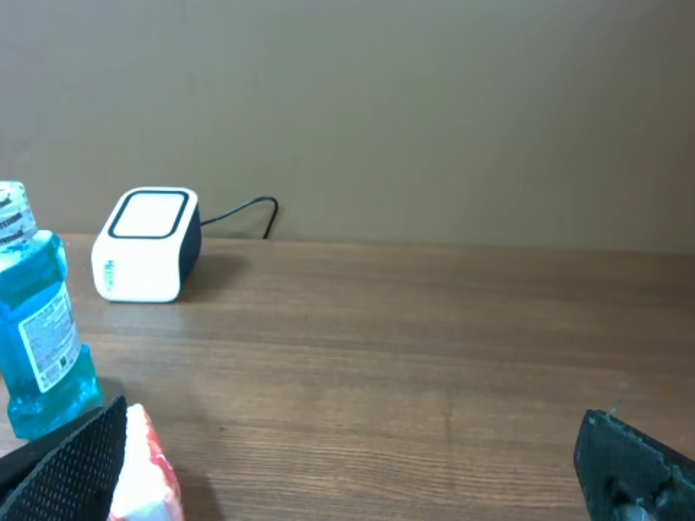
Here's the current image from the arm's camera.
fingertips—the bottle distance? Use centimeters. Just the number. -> 26.8
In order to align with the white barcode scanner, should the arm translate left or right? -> left
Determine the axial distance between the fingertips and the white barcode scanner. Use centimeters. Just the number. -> 36.2
